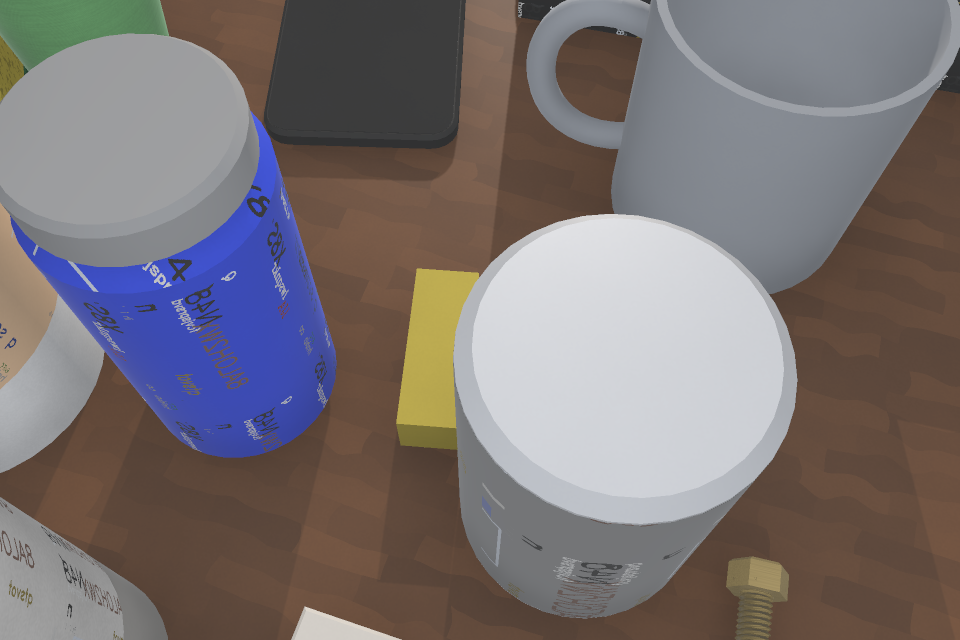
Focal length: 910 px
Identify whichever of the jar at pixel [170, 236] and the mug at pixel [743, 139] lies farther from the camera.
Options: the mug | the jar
the mug
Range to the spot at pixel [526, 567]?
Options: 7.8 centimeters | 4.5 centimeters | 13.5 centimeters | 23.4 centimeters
23.4 centimeters
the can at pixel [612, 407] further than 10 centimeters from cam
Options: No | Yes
Yes
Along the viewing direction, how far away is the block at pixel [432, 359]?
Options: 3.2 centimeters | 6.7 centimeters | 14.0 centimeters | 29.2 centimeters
29.2 centimeters
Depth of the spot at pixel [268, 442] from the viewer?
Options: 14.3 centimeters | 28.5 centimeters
28.5 centimeters
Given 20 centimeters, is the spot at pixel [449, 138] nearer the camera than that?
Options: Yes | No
No
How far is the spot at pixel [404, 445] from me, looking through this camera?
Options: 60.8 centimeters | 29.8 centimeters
29.8 centimeters
